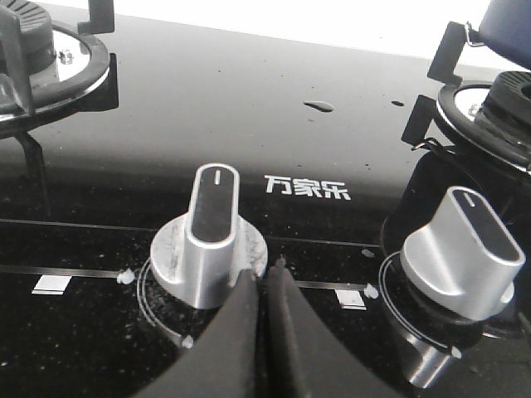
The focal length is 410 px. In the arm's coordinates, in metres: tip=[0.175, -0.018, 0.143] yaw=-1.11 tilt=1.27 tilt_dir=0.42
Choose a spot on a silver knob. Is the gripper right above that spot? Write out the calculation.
Silver knob: at (211, 240)
Where the gripper would land: (245, 365)
Error right in the picture ≈ -0.017 m
Error up in the picture ≈ 0.016 m
Picture right, in the arm's axes = (cos(yaw), sin(yaw)) = (cos(-1.11), sin(-1.11)) = (0.445, -0.896)
Picture up, in the arm's axes = (-sin(yaw), cos(yaw)) = (0.896, 0.445)
Move = error right × picture right + error up × picture up = -0.017 × (0.445, -0.896) + 0.016 × (0.896, 0.445) = (0.007, 0.022) m
Goal = tip + move = (0.175, -0.018) + (0.007, 0.022) = (0.182, 0.004) m
Distance to move = √(0.007² + 0.022²) = 0.023 m
Lined up (within 0.02 m)? 0.023 ≥ 0.02, so no
